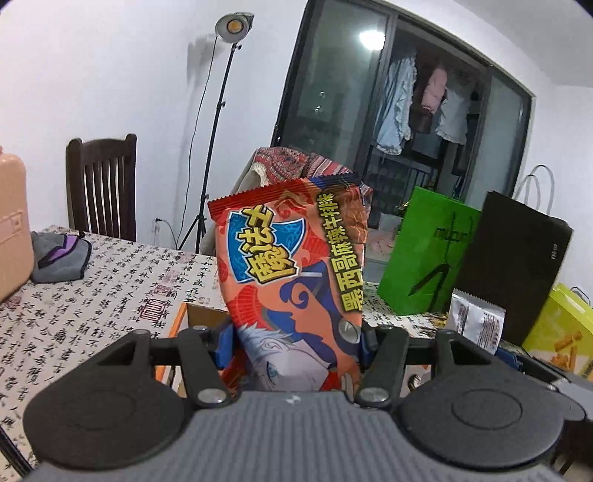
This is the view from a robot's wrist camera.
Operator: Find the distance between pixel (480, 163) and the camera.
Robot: Roughly 197.5 centimeters from the viewpoint.
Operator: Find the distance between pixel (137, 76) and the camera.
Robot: Roughly 82.6 centimeters from the viewpoint.
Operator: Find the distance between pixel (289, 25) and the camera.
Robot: Roughly 143.7 centimeters from the viewpoint.
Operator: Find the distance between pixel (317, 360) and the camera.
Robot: Roughly 11.2 centimeters from the viewpoint.
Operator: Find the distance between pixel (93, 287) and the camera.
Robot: Roughly 40.4 centimeters from the viewpoint.
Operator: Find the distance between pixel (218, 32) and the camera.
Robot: Roughly 112.4 centimeters from the viewpoint.
